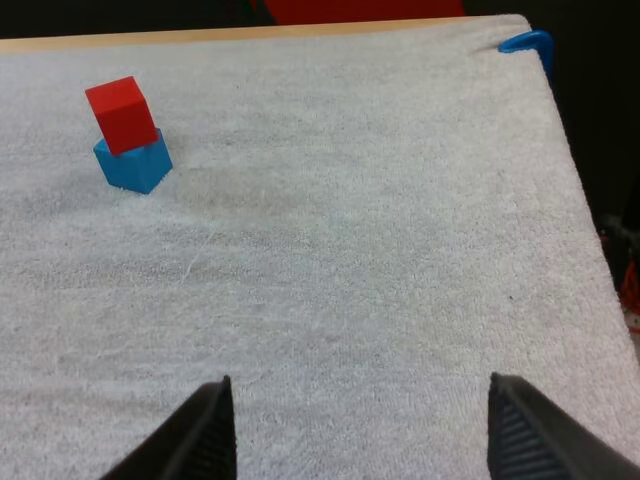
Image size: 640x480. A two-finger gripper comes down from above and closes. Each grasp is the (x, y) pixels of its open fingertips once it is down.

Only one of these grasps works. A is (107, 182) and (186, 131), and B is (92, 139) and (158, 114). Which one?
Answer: B

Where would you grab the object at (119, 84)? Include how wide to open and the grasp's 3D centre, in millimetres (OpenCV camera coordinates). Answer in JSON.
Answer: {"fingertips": [[88, 137], [163, 115]], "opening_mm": 62, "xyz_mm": [-164, -100, 501]}

